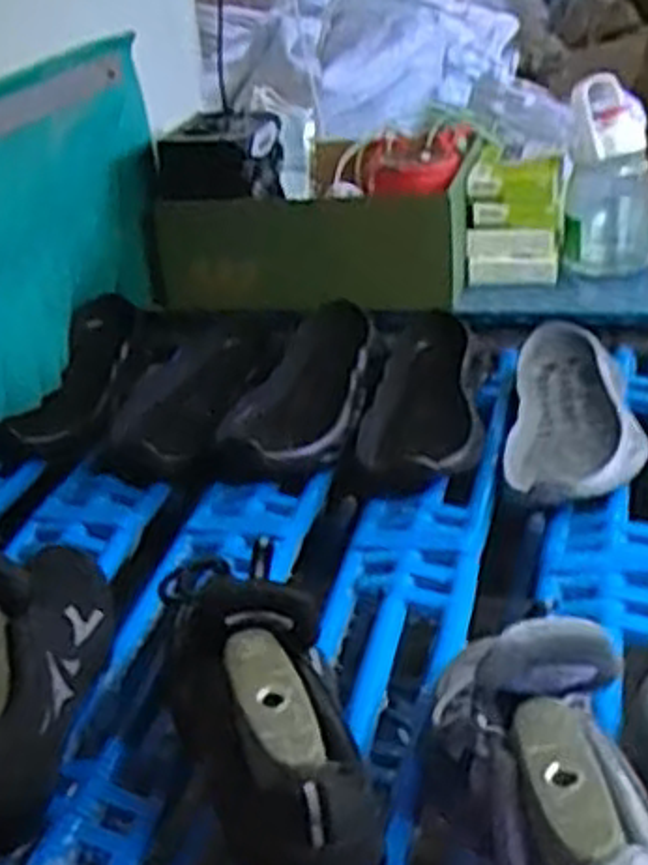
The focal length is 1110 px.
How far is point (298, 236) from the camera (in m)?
1.16
